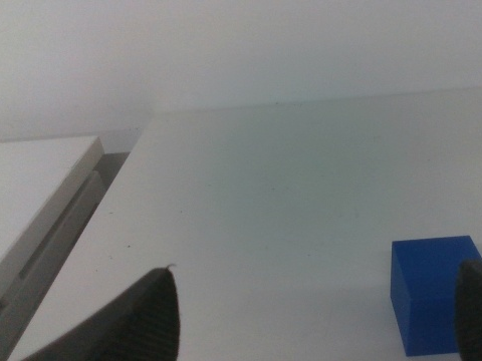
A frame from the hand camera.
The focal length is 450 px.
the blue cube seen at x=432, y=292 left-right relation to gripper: Right
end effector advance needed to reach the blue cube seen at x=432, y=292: 11.4 cm
